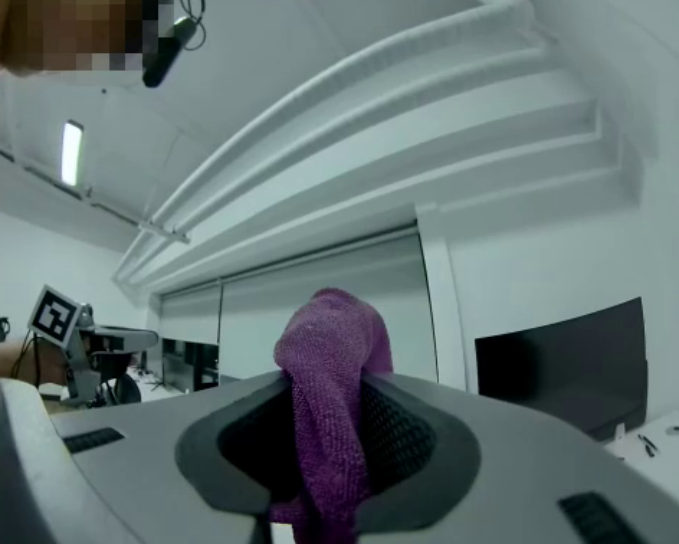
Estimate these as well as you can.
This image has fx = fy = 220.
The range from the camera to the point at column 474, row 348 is 0.70 m.
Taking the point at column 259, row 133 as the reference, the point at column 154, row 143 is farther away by 1.06 m.
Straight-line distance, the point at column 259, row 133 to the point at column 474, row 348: 1.15 m.
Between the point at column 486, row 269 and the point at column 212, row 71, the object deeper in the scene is the point at column 212, row 71.
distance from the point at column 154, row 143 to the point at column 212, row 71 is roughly 1.19 m
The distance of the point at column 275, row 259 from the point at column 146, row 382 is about 1.68 m.
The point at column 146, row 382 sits 1.46 m from the camera.
